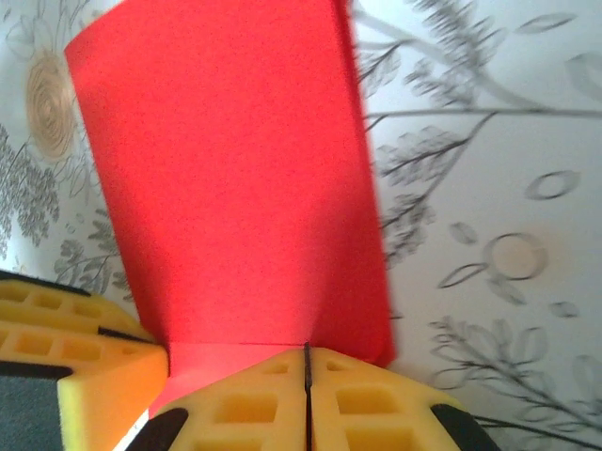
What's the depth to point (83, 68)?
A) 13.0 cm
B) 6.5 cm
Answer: A
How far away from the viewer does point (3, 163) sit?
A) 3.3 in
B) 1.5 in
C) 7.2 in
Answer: C
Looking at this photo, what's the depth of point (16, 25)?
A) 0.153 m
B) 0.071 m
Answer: A
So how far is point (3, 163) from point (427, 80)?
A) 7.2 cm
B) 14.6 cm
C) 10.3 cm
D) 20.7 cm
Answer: D
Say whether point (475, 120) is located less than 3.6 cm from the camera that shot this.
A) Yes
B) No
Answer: B
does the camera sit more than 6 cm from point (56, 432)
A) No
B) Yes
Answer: B
